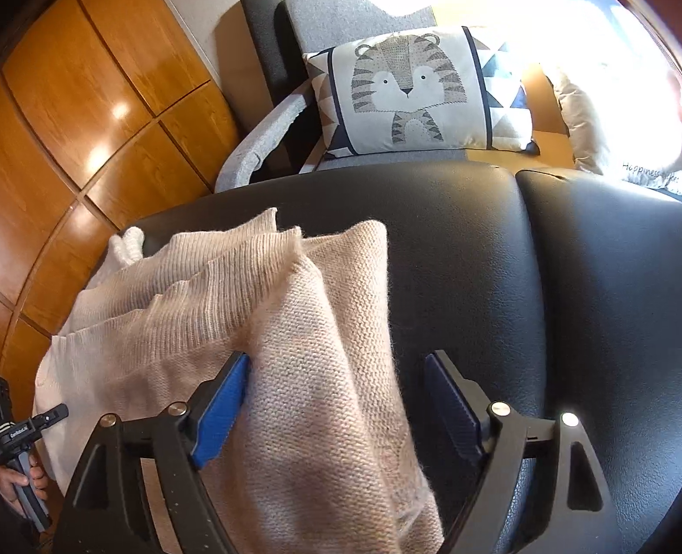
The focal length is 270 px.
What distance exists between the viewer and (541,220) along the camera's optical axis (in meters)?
0.14

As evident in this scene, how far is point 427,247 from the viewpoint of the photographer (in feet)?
0.53

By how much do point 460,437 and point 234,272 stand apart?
5.71 inches

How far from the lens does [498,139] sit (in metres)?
0.44

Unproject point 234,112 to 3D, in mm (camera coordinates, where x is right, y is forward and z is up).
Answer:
(-500, 1029, 787)

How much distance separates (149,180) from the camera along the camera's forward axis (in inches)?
27.55

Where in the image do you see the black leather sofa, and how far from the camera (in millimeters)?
(492, 263), 140 millimeters

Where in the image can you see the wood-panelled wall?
[80,123]

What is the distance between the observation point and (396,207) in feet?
0.63

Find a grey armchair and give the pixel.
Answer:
(341, 19)

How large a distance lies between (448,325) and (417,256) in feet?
0.17

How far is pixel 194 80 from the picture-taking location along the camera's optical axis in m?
0.77

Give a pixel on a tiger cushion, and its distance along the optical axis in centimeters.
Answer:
[410,88], 45.0 centimeters

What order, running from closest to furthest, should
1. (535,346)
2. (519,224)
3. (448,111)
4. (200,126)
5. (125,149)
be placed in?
1. (535,346)
2. (519,224)
3. (448,111)
4. (125,149)
5. (200,126)

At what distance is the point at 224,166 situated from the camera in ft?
1.44

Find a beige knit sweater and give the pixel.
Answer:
(306, 384)

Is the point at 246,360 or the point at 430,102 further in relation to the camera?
the point at 430,102

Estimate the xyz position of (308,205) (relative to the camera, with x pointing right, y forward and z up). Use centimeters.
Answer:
(-2.9, 23.0, 6.3)

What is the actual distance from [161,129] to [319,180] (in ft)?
2.92

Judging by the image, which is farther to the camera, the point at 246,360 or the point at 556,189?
the point at 556,189

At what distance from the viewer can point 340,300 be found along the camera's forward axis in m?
0.12

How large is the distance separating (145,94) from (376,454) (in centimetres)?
113.1
